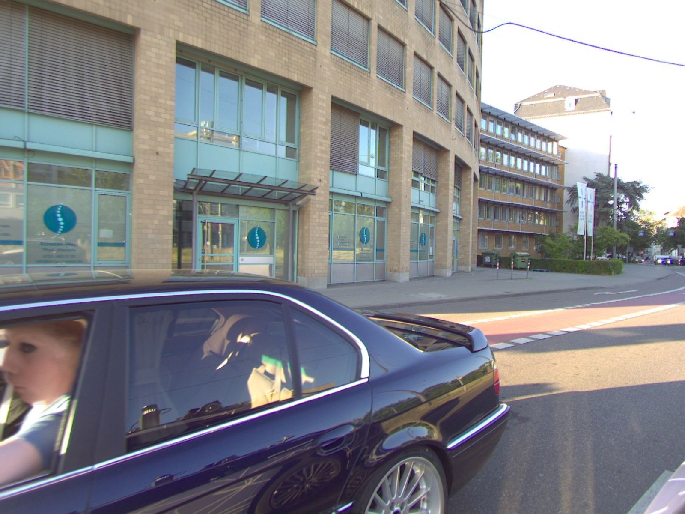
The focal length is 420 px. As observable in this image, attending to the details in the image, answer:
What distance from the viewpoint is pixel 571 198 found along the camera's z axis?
52.3 meters

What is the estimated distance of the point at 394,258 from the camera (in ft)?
62.6

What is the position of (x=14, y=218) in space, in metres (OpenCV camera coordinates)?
(-7.79, -0.89, 10.36)

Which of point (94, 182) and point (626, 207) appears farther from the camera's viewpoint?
point (626, 207)

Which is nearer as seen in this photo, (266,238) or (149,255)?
(149,255)

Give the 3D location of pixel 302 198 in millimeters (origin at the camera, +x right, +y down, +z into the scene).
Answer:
(-1408, -2015, 15109)

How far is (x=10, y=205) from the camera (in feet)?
33.8

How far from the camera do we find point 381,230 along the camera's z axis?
1930 cm

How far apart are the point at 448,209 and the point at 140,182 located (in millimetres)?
16463

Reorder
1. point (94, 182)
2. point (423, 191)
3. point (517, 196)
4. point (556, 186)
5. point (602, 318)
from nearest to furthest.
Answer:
1. point (602, 318)
2. point (94, 182)
3. point (423, 191)
4. point (517, 196)
5. point (556, 186)

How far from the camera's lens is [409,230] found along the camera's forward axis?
1936cm

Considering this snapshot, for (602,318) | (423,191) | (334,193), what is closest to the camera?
(602,318)

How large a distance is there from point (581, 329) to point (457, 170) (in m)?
19.7

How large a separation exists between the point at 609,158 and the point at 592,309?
2135 inches

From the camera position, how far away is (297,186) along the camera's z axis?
49.9ft

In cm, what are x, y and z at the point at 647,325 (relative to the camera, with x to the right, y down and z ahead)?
(682, 147, 931)

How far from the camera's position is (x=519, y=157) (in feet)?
165

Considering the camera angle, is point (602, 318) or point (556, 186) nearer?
point (602, 318)

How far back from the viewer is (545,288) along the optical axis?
747 inches

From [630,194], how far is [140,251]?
179 feet

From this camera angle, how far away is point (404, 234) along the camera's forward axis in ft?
62.5

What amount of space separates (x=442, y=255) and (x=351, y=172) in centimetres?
879

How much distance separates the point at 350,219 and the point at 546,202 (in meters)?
45.0
